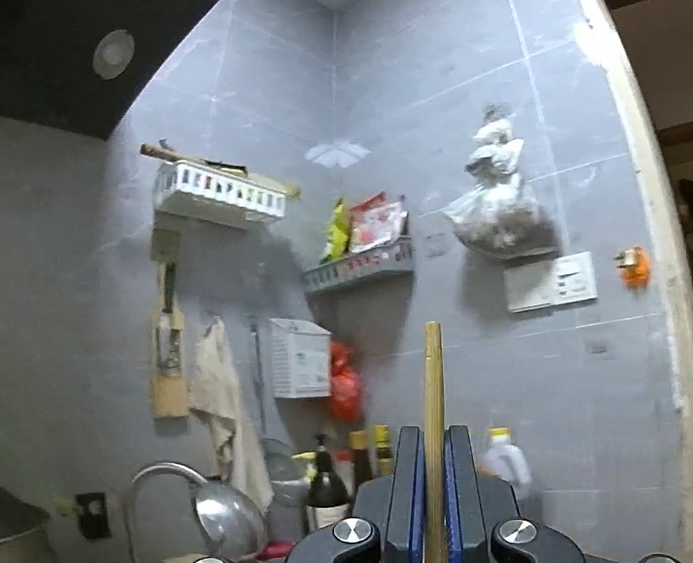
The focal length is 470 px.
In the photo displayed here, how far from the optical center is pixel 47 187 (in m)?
0.682

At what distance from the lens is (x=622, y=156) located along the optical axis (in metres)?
0.692

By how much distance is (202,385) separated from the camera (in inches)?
31.65

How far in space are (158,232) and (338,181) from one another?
521 mm

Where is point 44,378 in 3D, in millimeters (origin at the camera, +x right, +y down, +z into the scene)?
(-494, 139, 623)

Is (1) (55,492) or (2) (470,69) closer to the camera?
(1) (55,492)

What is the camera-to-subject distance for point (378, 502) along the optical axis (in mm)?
89

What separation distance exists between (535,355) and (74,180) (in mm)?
885

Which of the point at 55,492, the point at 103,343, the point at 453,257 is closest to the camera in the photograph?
the point at 55,492

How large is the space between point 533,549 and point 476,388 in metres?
0.812

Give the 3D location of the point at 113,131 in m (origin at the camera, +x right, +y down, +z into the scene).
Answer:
(-0.460, -0.292, 0.790)

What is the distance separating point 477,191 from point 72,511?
89.2 cm

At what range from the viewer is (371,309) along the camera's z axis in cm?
104.9

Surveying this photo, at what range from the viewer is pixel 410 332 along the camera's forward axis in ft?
3.157

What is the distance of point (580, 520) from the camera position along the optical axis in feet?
2.120

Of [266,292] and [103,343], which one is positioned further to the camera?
[266,292]

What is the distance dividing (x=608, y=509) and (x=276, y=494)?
0.620 metres

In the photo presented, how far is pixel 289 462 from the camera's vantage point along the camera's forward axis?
2.966ft

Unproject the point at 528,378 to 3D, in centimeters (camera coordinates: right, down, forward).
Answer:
(32.0, 17.0, 76.4)

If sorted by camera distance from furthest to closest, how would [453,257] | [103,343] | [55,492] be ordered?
1. [453,257]
2. [103,343]
3. [55,492]

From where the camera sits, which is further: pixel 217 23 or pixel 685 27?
pixel 685 27

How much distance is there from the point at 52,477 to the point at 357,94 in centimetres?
112.8

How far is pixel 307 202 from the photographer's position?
1125 mm
